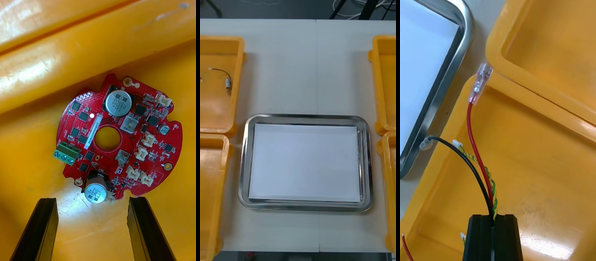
Give the 3D distance separating the spot at (457, 120) and the spot at (496, 91).
A: 0.024 m
B: 0.052 m
C: 0.077 m
D: 0.035 m
B: 0.052 m

Depth-wise, which is further back, the spot at (563, 155) or the spot at (457, 120)?
A: the spot at (457, 120)
B: the spot at (563, 155)
B: the spot at (563, 155)

0.11 m: is the spot at (496, 91) farther than that from the camera?
A: Yes
B: No
A: Yes

Is the spot at (437, 43) set back farther from the camera than the spot at (572, 108)?
A: No
B: Yes
B: Yes

